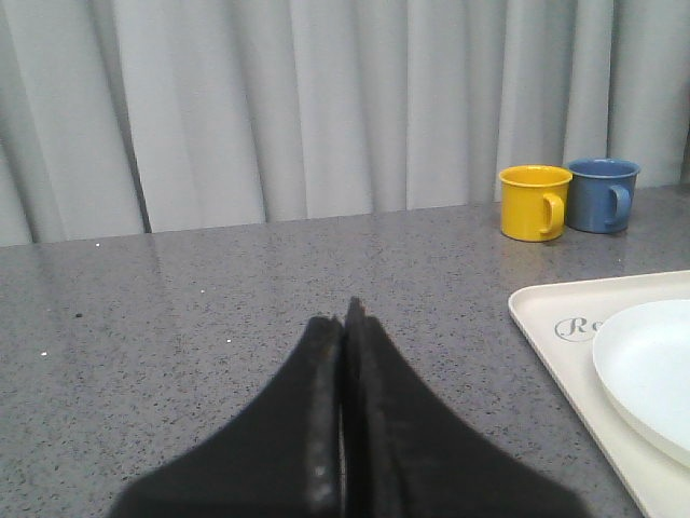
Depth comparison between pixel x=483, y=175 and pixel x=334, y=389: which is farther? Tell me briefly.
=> Probably pixel x=483, y=175.
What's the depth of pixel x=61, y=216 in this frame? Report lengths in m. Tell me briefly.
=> 0.682 m from the camera.
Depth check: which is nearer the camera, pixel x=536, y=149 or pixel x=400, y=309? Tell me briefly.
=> Going with pixel x=400, y=309.
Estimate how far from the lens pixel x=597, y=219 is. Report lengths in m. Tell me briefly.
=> Roughly 0.594 m.
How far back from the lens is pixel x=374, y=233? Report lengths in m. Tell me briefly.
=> About 0.650 m from the camera.
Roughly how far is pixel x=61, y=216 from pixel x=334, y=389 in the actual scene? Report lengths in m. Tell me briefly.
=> Straight line: 0.698 m.
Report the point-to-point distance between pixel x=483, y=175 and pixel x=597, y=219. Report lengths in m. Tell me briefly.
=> They're about 0.174 m apart.
